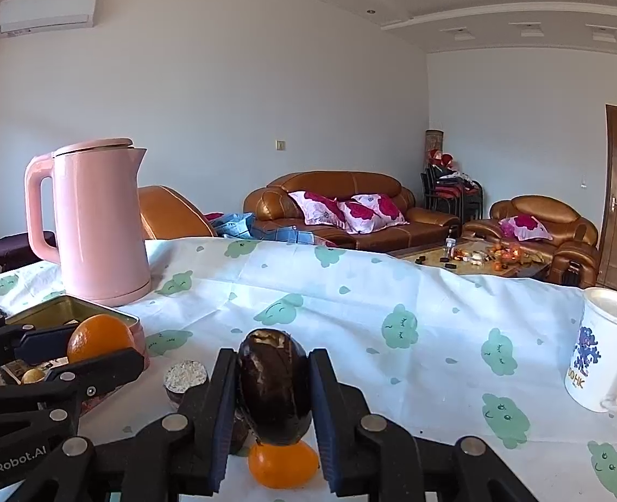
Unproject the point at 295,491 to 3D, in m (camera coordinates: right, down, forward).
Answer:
(-0.004, 0.143, 0.162)

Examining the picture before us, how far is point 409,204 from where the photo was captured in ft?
12.008

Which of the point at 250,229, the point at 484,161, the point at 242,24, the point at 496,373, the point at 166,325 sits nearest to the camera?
the point at 496,373

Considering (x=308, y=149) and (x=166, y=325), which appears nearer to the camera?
(x=166, y=325)

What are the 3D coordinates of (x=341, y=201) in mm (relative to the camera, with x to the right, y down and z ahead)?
(307, -449, 3013)

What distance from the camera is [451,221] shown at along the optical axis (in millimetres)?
3336

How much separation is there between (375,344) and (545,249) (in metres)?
3.019

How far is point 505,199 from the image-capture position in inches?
143.47

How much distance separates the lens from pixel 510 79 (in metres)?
3.275

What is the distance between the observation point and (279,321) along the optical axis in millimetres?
384

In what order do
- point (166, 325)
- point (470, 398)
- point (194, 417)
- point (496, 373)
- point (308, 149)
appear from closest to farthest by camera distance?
point (194, 417) < point (470, 398) < point (496, 373) < point (166, 325) < point (308, 149)

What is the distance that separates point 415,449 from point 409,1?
409.9cm

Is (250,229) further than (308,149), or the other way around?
(308,149)

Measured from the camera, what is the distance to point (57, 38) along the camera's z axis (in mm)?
1570

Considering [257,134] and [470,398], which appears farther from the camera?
[257,134]

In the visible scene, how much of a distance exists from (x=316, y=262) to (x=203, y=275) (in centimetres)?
16.6

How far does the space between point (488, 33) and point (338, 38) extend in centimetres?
192.1

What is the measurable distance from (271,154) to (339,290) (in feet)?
8.948

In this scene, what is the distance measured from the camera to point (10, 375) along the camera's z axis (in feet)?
0.586

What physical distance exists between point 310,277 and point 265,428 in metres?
0.339

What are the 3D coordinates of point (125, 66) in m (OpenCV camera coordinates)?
(-1.346, -1.452, 1.991)

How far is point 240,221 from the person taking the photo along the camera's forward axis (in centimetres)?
150.8

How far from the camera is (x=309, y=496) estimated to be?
0.523 feet
